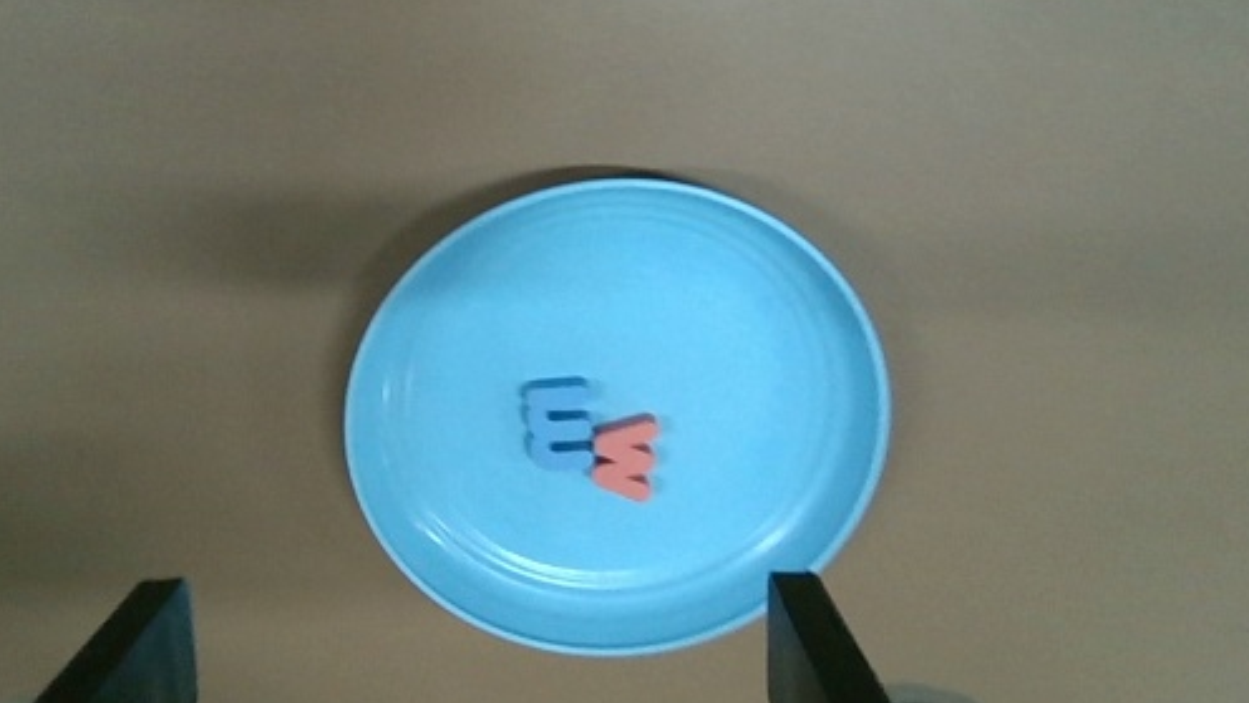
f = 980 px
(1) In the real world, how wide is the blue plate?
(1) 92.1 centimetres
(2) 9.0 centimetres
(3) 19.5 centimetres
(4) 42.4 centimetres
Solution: 3
